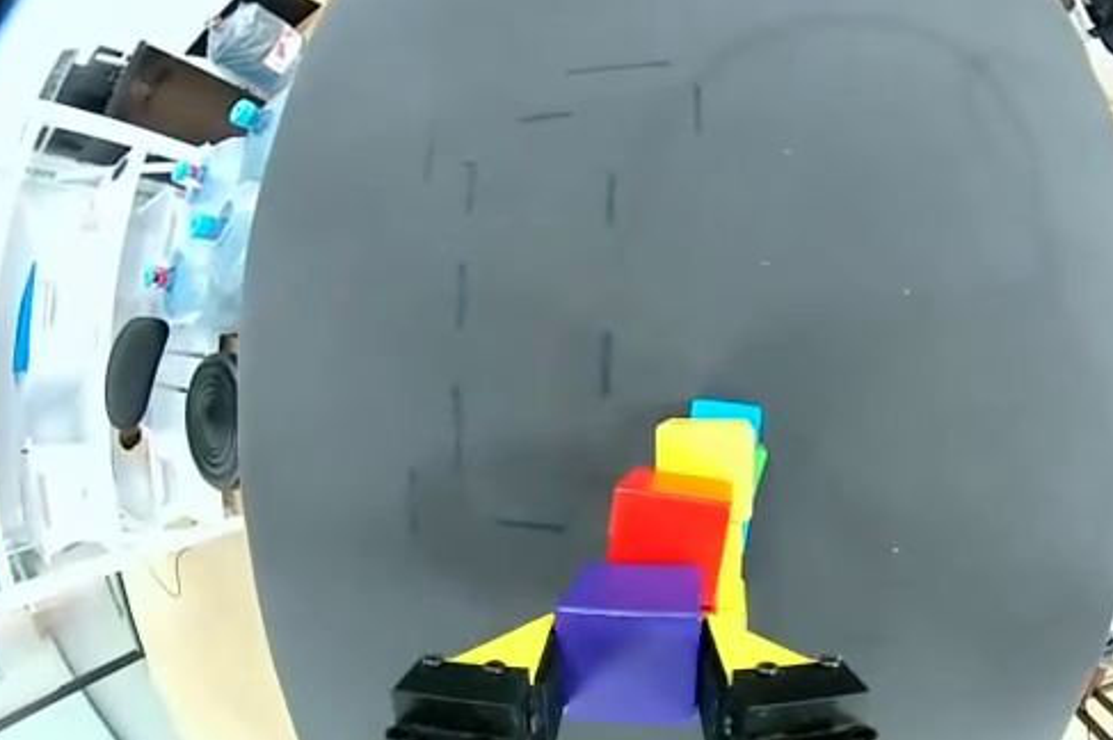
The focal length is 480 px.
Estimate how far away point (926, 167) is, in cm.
20.1
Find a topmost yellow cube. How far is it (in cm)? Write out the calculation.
Position in the image: (693, 446)
Endpoints: (657, 467), (753, 472)
Size in the image = √((753 - 657)² + (472 - 467)²) = 96 px
Real size ≈ 3.1 cm
Depth = focal length · real size / size in the image = 480 · 3.1 / 96 = 15.5 cm
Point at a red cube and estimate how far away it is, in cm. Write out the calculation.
Position in the image: (668, 519)
Endpoints: (610, 527), (723, 545)
Size in the image = √((723 - 610)² + (545 - 527)²) = 114 px
Real size ≈ 3.0 cm
Depth = focal length · real size / size in the image = 480 · 3.0 / 114 = 12.6 cm
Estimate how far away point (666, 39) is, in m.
0.21
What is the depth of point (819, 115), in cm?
20.8
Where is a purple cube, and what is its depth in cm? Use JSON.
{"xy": [629, 622], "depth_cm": 9.4}
